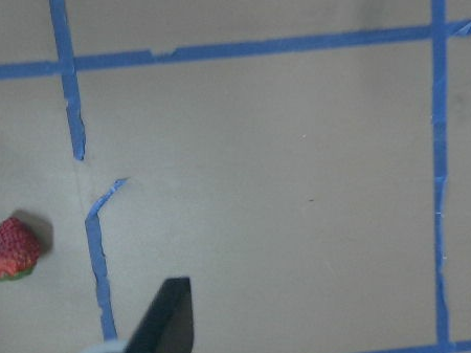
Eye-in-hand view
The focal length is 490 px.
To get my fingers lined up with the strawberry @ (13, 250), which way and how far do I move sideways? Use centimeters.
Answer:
Left: 19.5cm
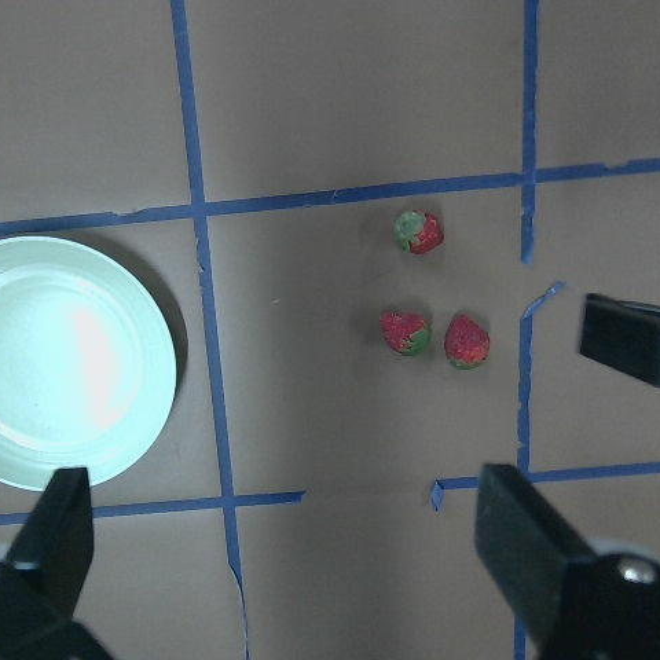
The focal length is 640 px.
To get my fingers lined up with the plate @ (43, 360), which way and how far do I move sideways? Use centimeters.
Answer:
Left: 16.7cm
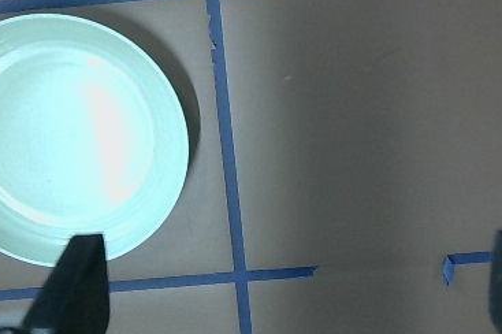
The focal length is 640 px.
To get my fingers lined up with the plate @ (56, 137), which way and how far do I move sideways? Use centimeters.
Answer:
Left: 16.9cm
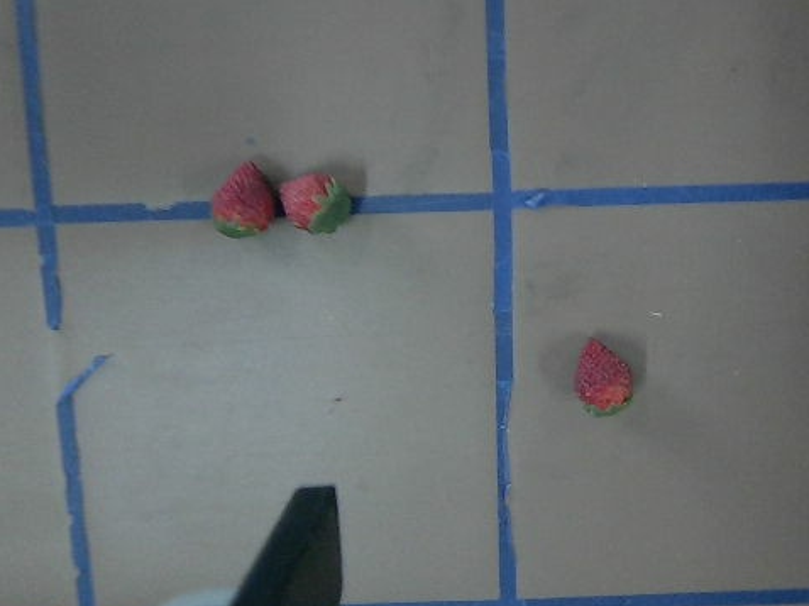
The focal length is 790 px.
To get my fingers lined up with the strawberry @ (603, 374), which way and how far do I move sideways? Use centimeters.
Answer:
Right: 3.2cm
